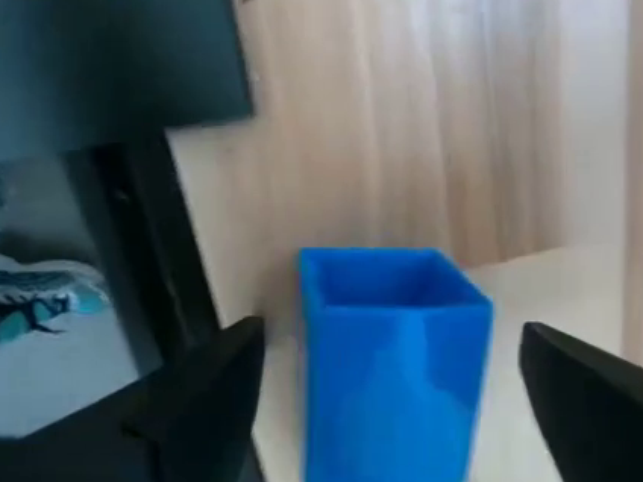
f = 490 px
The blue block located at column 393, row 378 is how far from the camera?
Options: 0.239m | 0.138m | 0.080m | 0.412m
0.080m
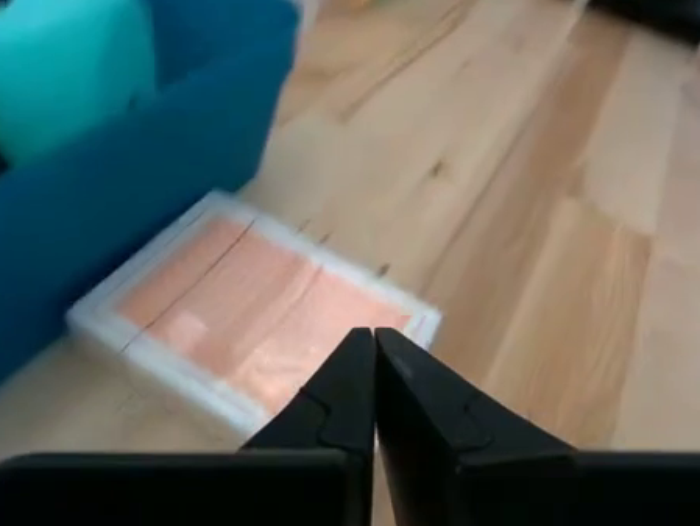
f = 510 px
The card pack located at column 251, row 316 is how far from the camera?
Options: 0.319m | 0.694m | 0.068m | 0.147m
0.147m
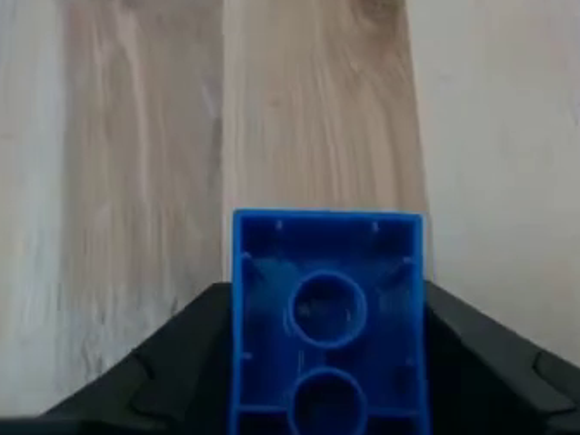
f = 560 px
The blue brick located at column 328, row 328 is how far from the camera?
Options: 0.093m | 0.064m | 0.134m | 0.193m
0.093m
